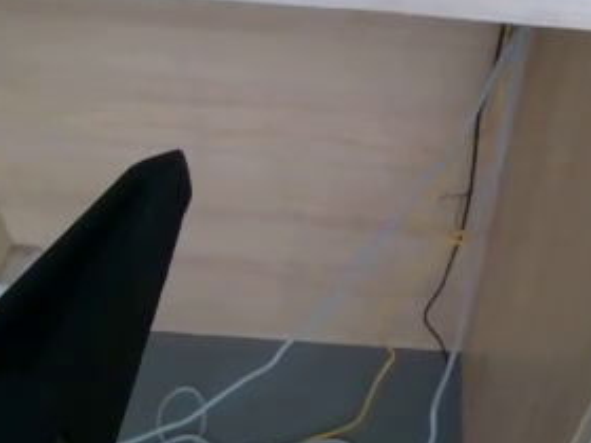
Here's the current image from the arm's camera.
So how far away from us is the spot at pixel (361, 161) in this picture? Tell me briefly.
Somewhere near 94.8 cm.
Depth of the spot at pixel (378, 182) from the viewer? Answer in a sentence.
It's 97.0 cm away.
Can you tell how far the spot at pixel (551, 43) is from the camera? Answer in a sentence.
The camera is 66.4 cm from the spot at pixel (551, 43).
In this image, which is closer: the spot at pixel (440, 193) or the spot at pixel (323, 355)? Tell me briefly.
Should be the spot at pixel (440, 193).
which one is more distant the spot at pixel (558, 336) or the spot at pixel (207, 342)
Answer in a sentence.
The spot at pixel (207, 342) is the farther one.
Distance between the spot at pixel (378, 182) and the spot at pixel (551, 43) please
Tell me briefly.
roughly 35.7 cm
